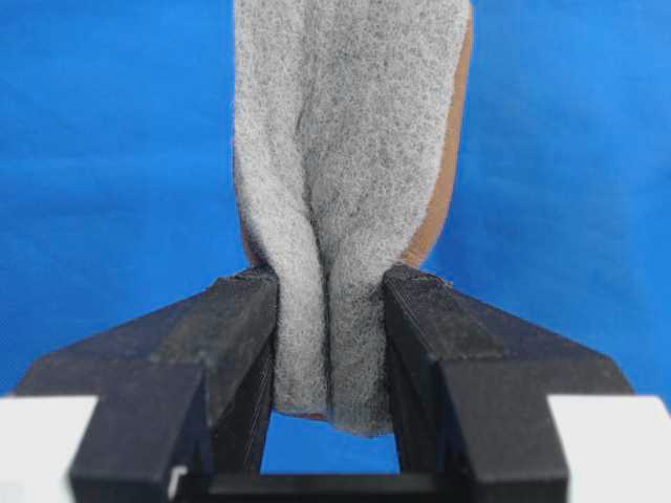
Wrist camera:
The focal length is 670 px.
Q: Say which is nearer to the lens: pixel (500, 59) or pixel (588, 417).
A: pixel (588, 417)
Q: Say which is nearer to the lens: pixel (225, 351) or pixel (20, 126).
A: pixel (225, 351)
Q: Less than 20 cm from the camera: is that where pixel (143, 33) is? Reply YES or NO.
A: NO
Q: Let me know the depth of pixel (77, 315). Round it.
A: 29 cm
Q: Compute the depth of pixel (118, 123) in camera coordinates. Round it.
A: 31 cm
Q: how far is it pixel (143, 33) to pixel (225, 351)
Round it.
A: 27 cm
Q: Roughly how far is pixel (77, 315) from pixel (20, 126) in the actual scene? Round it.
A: 10 cm
